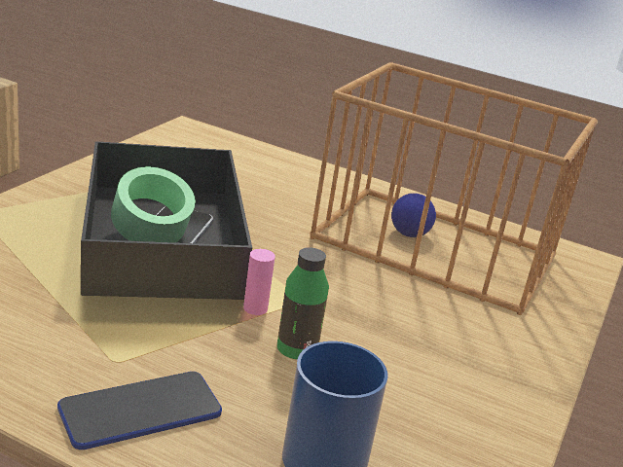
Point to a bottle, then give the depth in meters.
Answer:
[304,304], 0.913 meters

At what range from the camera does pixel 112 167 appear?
124.2cm

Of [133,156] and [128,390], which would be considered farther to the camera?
[133,156]

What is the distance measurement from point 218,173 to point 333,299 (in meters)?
0.318

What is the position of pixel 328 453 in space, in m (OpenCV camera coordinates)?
(0.015, 0.199, 0.754)

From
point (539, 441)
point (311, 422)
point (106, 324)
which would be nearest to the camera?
point (311, 422)

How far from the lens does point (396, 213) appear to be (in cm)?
123.3

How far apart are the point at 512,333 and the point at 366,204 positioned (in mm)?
369

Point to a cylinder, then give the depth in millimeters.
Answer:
(259, 281), 992 millimeters

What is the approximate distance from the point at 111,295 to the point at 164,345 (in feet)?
0.384

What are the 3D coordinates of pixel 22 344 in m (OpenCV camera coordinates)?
(-0.312, 0.120, 0.901)

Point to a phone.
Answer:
(137, 410)

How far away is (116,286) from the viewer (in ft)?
3.283

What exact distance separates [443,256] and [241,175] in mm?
366

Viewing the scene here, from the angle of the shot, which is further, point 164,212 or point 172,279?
point 164,212

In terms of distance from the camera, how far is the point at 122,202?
106.6 cm

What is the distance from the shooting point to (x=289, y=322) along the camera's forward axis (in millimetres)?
929

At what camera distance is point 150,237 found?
1.082 m

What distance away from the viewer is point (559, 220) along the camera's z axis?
1186mm

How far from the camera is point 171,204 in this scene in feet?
3.768

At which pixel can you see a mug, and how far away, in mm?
(330, 415), 734 mm
